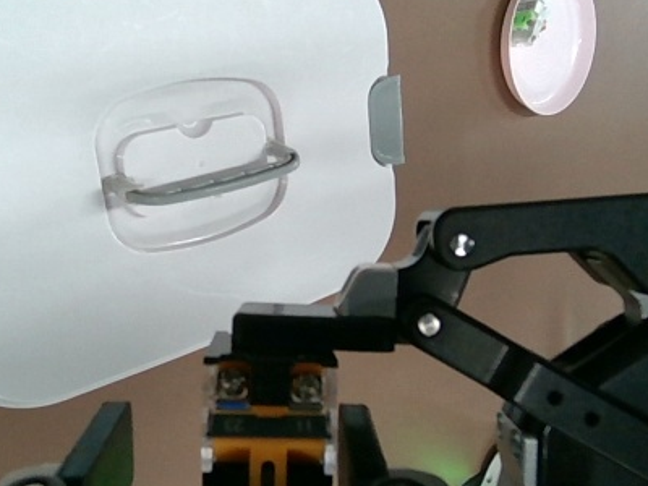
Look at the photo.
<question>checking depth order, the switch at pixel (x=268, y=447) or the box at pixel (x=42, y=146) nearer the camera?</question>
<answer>I'd say the switch.</answer>
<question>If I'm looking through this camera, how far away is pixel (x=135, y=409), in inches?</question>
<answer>Approximately 21.7in.</answer>
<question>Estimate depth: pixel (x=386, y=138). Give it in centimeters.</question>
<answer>45.7cm, roughly.</answer>
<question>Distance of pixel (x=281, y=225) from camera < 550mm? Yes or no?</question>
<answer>yes</answer>
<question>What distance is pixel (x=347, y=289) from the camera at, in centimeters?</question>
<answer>15.4cm from the camera.</answer>
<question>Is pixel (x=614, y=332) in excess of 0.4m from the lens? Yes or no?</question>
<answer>no</answer>
